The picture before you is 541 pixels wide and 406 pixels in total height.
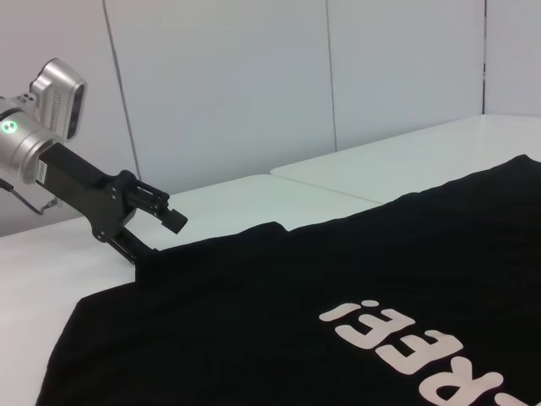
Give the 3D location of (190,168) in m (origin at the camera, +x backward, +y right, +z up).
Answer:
(-0.895, -0.149, 0.062)

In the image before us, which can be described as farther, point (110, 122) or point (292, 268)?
point (110, 122)

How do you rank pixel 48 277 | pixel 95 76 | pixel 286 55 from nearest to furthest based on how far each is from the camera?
1. pixel 48 277
2. pixel 95 76
3. pixel 286 55

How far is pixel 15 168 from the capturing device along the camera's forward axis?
517mm

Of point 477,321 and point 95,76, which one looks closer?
point 477,321

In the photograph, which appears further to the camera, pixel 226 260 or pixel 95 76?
pixel 95 76

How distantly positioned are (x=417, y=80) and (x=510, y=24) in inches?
8.84

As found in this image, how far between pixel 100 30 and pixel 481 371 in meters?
0.70

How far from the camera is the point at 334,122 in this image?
1017 mm

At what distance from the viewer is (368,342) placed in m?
0.36

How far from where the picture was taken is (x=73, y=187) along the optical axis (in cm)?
51.5

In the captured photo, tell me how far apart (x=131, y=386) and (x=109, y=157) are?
0.55 m

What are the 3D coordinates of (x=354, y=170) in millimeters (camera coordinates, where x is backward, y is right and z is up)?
(-856, 132, 57)

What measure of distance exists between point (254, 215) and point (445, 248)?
0.872 feet

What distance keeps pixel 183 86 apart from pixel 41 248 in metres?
0.35

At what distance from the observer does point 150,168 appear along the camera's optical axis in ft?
2.83

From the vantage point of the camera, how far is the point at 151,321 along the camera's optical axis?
16.53 inches

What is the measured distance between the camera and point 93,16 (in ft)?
2.50

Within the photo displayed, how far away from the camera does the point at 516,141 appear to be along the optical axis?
36.12 inches

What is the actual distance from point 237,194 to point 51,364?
44.9 cm

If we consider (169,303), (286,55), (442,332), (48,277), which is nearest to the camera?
(442,332)

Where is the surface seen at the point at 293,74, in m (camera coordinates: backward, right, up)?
(-0.948, 0.033, 0.239)

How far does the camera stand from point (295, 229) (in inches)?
23.20
